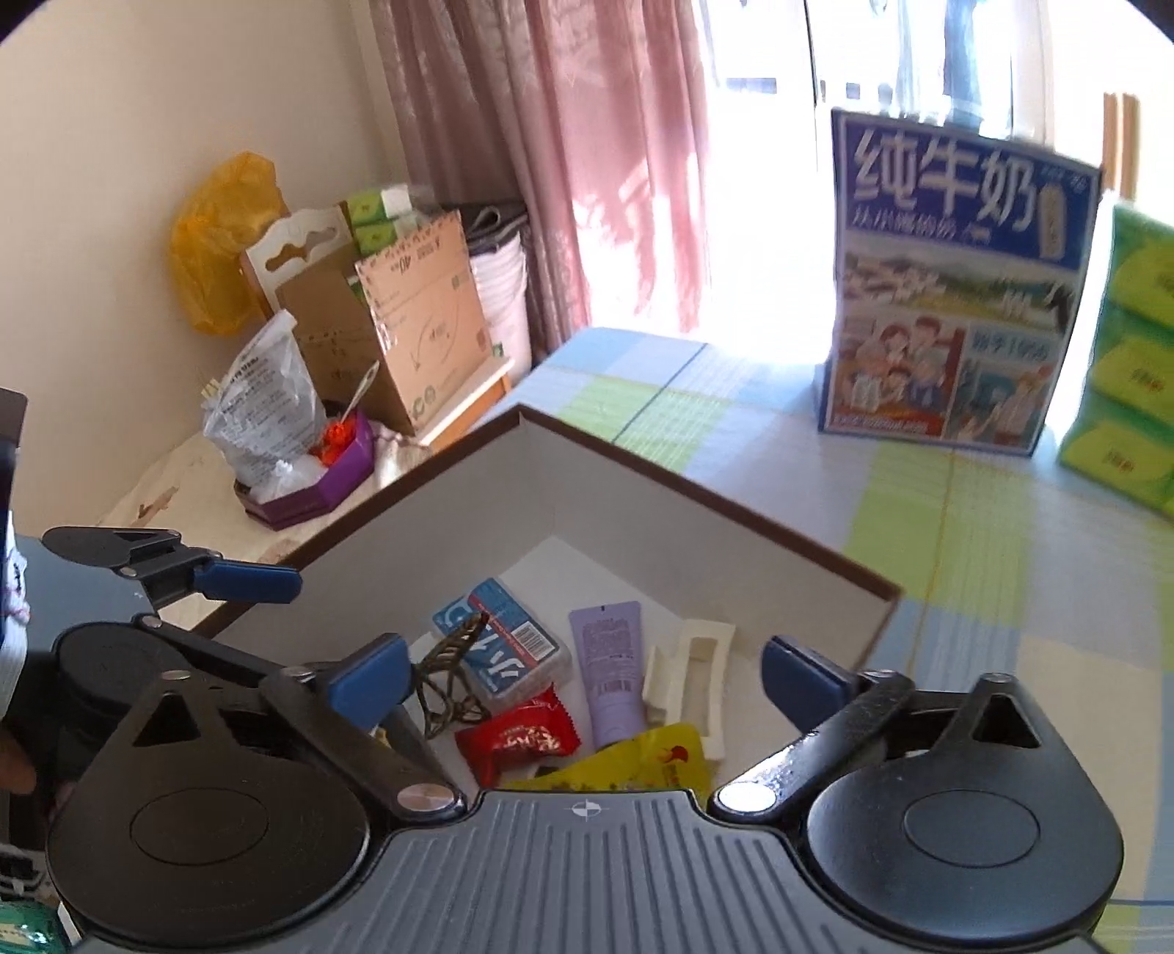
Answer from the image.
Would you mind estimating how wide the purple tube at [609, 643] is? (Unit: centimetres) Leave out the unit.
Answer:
3.4
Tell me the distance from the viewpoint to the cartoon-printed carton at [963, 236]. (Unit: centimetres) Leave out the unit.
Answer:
29.0
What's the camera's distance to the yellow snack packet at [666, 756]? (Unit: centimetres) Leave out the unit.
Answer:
24.5
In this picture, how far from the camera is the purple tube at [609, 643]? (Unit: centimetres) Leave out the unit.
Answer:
31.9
